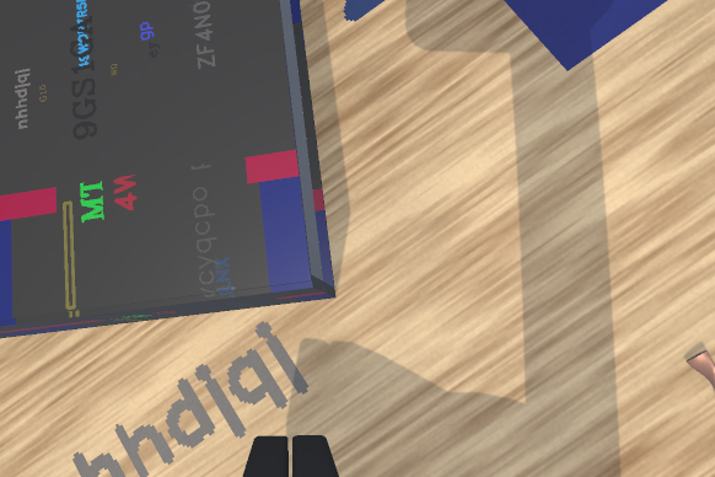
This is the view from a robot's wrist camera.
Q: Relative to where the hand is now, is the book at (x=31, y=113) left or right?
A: Left
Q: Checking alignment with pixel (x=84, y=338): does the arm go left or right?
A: Left
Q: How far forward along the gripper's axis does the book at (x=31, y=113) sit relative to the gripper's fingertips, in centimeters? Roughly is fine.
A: 4 cm
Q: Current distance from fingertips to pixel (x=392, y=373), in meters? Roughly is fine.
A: 0.03 m
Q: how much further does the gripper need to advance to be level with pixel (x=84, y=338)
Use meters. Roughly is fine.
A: 0.03 m
